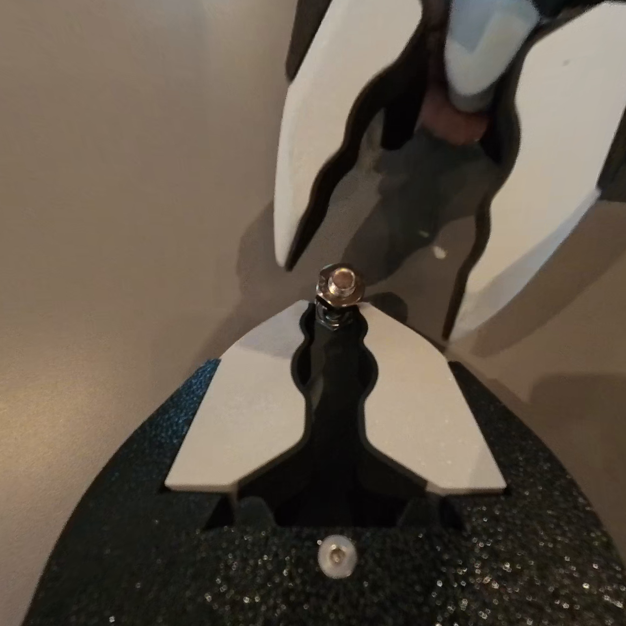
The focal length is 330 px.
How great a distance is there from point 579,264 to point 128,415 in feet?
0.719

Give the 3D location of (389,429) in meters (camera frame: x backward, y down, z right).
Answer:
(-0.072, 0.027, 0.018)

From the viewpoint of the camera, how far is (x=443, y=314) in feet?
0.489

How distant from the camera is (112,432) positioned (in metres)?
0.130

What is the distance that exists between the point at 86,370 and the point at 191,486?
0.102m

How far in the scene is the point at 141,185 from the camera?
16.6 cm

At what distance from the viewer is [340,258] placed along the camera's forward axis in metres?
0.157

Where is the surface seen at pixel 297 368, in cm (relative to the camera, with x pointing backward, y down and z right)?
(-9.5, 1.6, -0.4)

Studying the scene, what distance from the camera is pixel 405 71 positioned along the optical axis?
0.329 ft

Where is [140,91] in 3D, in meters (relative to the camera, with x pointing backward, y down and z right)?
(-0.184, -0.115, -0.089)

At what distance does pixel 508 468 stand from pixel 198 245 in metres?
0.146

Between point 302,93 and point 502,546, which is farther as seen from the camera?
point 302,93

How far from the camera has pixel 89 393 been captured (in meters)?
0.135

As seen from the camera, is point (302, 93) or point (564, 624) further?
point (302, 93)

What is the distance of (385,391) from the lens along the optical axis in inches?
3.25

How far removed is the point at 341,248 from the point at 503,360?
0.091 m

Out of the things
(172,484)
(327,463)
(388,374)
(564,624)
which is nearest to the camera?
(564,624)

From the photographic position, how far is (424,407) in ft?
0.254

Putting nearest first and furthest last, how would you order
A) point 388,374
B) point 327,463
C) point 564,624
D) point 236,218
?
point 564,624
point 388,374
point 327,463
point 236,218

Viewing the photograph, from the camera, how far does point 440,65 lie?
129 millimetres

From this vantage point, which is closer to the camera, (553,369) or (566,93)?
(566,93)

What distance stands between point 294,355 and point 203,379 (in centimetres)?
2.5

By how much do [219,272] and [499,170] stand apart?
0.515ft
